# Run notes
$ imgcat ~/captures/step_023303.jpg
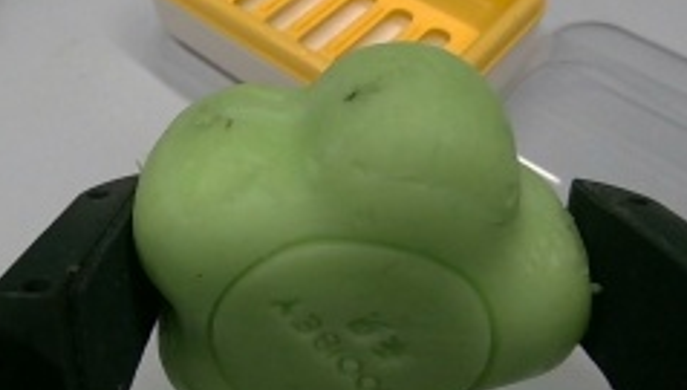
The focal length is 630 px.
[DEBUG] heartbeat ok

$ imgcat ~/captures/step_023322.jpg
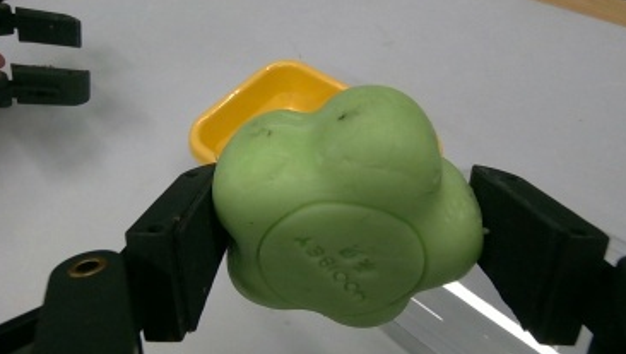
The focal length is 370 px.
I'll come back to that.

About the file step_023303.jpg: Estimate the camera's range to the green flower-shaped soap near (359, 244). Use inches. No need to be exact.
Approx. 3 inches
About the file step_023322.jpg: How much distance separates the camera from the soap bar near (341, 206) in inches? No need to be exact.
Approx. 3 inches
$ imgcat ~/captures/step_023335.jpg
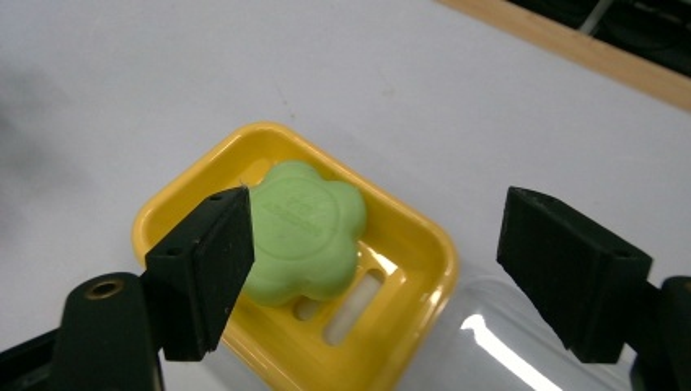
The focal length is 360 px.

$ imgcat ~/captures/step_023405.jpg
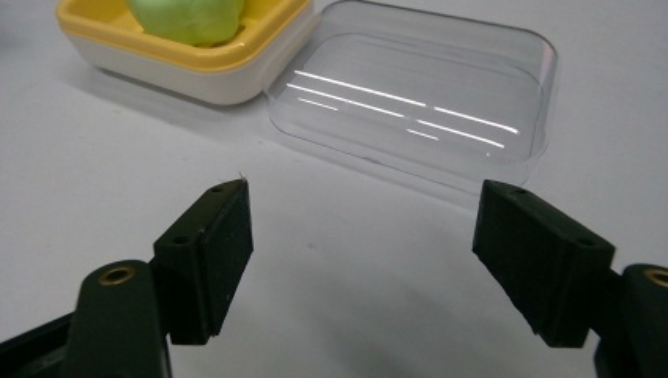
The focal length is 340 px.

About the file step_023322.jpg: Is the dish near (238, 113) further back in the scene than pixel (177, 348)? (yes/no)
Yes
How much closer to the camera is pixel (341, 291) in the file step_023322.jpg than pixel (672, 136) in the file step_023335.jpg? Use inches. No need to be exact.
6 inches
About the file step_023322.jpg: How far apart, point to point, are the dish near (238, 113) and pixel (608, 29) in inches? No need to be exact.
Approx. 12 inches
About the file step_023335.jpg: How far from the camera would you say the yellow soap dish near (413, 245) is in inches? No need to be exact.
Approx. 7 inches
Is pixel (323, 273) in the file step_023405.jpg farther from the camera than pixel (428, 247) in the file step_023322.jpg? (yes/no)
Yes
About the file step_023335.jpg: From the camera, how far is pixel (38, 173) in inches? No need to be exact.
Approx. 8 inches
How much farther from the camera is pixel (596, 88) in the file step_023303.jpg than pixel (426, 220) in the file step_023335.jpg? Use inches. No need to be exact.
3 inches
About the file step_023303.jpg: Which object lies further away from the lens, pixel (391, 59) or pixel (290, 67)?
Pixel (290, 67)
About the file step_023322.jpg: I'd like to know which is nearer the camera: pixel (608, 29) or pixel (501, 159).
Pixel (501, 159)
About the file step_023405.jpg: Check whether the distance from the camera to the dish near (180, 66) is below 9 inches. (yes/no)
Yes
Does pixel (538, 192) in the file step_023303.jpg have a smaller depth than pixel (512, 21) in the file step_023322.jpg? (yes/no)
Yes
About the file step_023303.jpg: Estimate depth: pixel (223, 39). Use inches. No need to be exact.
Approx. 8 inches
